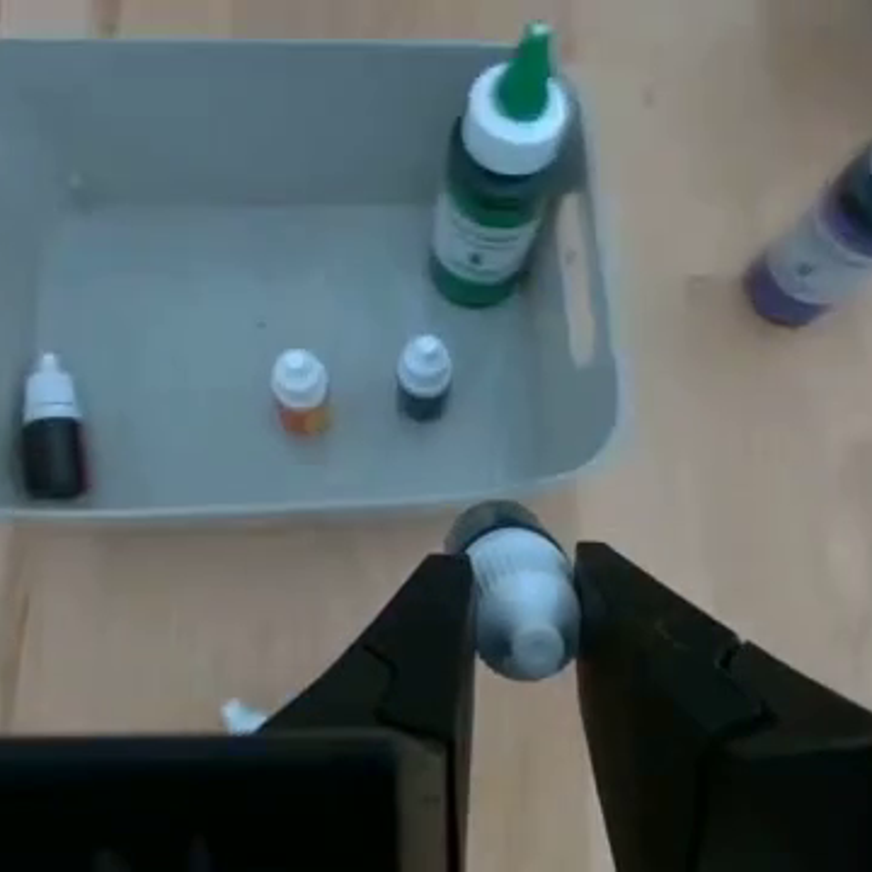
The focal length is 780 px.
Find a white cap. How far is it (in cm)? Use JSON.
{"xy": [427, 359], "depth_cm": 25.4}
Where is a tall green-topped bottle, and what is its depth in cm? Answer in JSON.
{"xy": [507, 134], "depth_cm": 20.6}
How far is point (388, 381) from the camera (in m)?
0.29
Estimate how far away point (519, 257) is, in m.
0.27
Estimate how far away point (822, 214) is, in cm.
26.5
